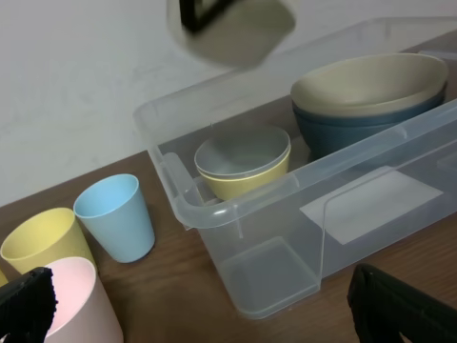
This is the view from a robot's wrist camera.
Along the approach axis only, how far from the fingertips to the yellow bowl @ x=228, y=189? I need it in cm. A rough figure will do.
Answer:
roughly 24 centimetres
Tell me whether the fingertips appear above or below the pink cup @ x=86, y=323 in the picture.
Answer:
above
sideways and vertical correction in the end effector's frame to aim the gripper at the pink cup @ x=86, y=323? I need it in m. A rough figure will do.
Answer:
left 0.08 metres and down 0.12 metres
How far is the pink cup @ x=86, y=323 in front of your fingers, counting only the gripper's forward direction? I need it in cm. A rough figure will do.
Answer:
roughly 8 centimetres
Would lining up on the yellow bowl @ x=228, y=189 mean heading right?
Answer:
yes
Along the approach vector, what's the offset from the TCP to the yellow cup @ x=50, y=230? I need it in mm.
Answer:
roughly 212 millimetres
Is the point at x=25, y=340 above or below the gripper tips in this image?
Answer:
below
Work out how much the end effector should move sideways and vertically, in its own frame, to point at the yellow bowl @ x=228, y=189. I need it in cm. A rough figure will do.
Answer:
right 4 centimetres and down 10 centimetres
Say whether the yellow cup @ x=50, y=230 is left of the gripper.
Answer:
yes
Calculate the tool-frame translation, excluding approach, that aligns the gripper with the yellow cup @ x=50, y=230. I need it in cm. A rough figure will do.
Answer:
left 16 centimetres and down 14 centimetres
